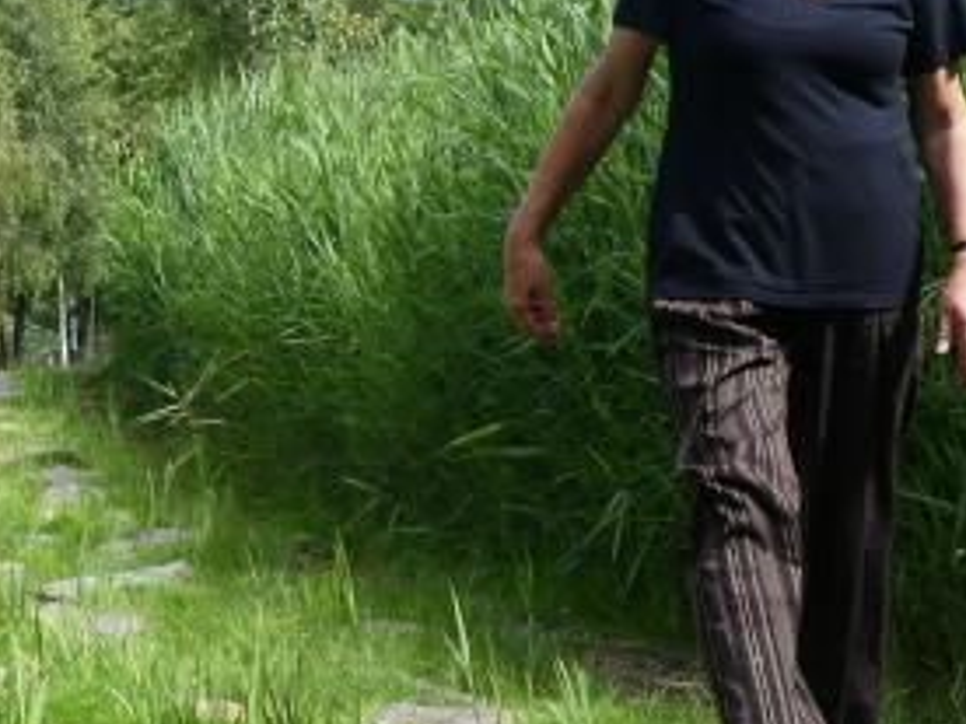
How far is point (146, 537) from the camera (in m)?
7.980
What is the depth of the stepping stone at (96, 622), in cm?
599.2
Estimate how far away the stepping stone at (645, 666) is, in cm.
576.0
